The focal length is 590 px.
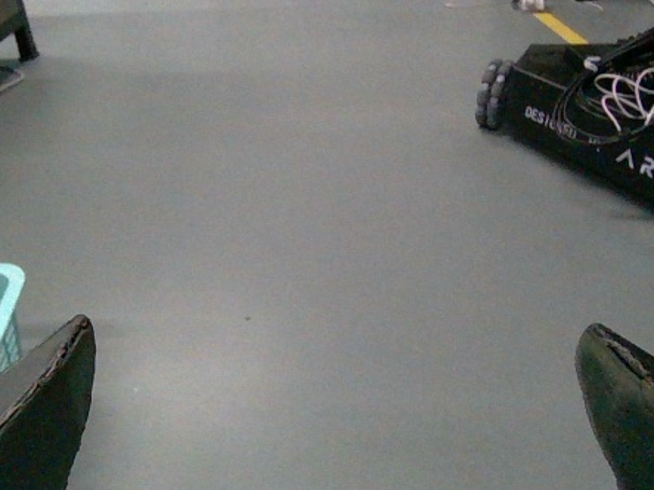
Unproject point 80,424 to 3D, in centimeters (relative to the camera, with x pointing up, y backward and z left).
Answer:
(-2.8, -9.2, 3.9)

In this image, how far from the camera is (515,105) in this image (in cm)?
120.1

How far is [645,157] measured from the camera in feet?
3.315

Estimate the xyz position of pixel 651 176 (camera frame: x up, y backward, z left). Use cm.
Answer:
(11.7, -101.4, -54.4)

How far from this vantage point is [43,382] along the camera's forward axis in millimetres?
79

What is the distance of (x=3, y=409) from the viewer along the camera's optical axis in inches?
2.84

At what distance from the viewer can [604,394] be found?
0.315 feet

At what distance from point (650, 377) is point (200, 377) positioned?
0.725m

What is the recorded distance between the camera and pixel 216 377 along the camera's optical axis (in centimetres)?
76.5

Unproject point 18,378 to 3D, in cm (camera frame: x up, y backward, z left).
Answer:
(-1.8, -7.8, 4.2)

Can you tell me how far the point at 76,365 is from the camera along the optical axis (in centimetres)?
8.8

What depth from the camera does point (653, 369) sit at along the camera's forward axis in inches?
3.49

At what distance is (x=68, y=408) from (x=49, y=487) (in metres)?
0.011

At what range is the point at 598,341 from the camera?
98 mm
